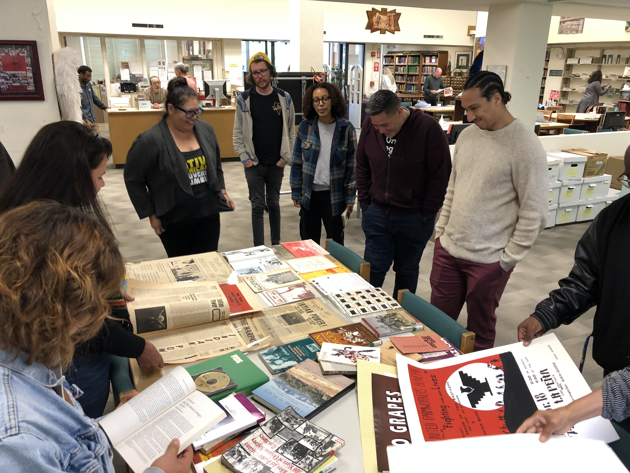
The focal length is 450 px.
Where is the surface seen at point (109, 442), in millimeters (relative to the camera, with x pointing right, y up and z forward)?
(-486, -486, 1057)

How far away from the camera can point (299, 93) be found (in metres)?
6.25

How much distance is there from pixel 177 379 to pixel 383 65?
15.8m

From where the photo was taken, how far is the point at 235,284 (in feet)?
6.47

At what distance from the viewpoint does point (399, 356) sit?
4.55 ft

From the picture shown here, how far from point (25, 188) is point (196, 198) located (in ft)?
4.00

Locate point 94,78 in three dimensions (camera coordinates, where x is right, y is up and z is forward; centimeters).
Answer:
(-600, 429, 1214)

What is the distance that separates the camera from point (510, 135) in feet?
6.41

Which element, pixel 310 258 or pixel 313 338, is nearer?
pixel 313 338

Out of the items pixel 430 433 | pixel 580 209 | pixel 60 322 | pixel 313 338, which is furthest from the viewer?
pixel 580 209

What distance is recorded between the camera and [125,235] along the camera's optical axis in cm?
481

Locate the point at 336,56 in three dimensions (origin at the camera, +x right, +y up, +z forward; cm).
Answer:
(76, 634, 1576)

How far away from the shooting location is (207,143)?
264 cm

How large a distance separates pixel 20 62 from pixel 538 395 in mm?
4288

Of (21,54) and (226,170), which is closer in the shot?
(21,54)

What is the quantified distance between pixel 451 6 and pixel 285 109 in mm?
2770

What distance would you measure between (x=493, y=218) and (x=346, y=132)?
1376 mm

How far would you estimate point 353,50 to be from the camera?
15539 millimetres

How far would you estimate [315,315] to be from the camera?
1750mm

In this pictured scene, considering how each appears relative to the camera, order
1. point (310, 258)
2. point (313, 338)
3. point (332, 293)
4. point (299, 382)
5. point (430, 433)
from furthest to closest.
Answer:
point (310, 258), point (332, 293), point (313, 338), point (299, 382), point (430, 433)

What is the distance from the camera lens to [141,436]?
3.44ft

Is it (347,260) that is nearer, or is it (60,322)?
(60,322)

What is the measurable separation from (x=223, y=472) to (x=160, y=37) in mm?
12540
